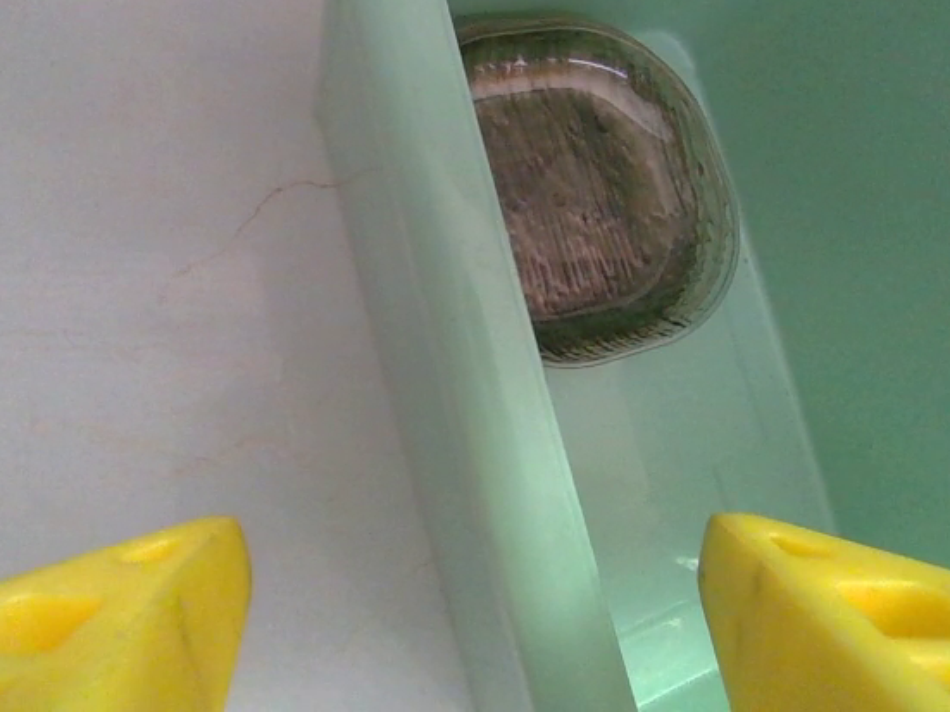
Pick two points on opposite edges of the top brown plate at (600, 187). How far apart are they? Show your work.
Actual size ~ 14.8 cm
Edge pixels: (568, 15), (654, 345)
Size in pixels = sqrt((654 - 568)**2 + (345 - 15)**2) = 341 px
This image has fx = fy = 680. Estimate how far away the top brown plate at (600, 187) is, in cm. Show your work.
Depth = focal length * actual size / size in pixels = 680 * 14.8 / 341 = 29.5 cm
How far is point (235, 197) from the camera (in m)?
0.28
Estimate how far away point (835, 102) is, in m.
0.29
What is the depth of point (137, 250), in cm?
26.2
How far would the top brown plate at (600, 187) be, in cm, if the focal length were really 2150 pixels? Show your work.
Depth = focal length * actual size / size in pixels = 2150 * 14.8 / 341 = 93.3 cm
